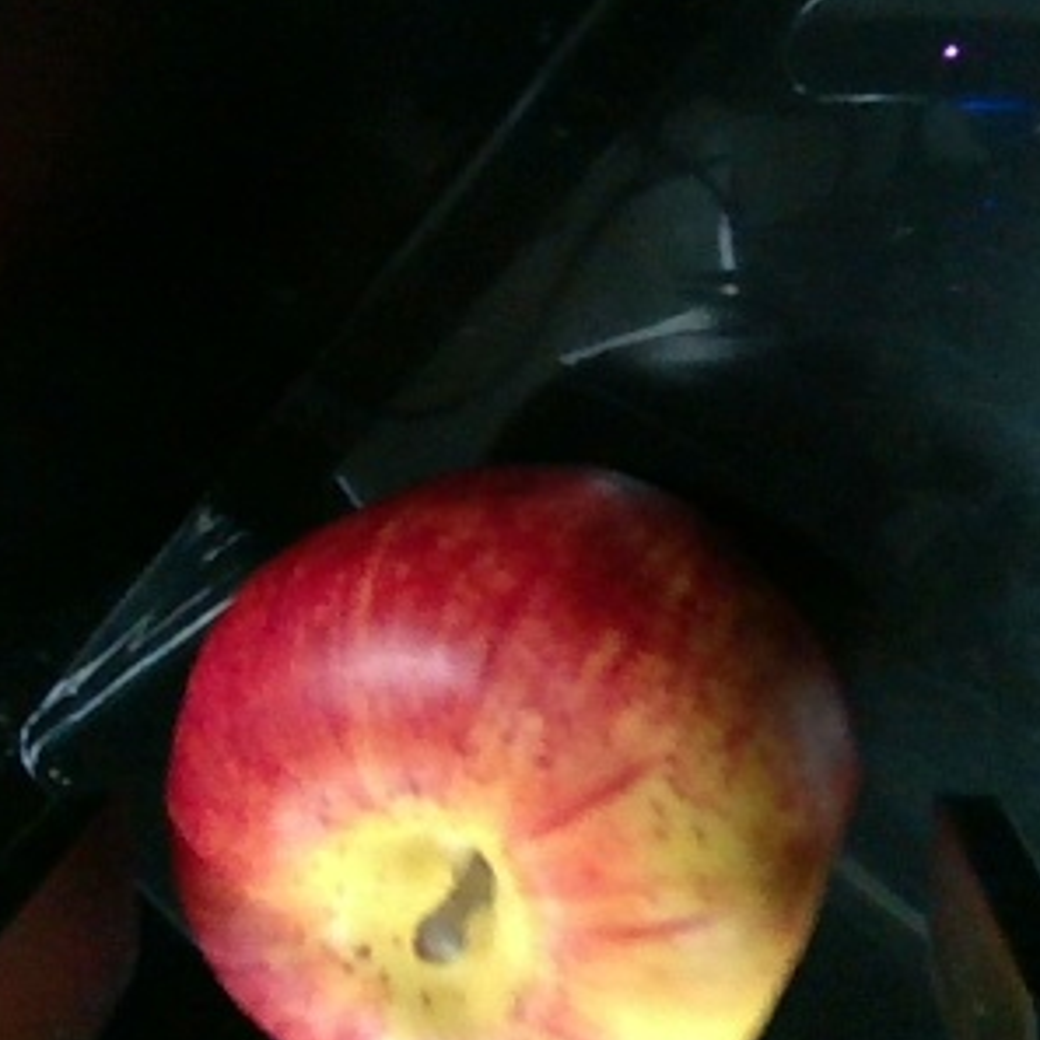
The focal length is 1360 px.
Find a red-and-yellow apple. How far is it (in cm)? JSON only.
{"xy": [498, 803], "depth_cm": 12.5}
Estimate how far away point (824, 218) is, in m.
0.173
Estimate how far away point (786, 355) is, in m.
0.179
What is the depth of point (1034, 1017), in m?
0.113
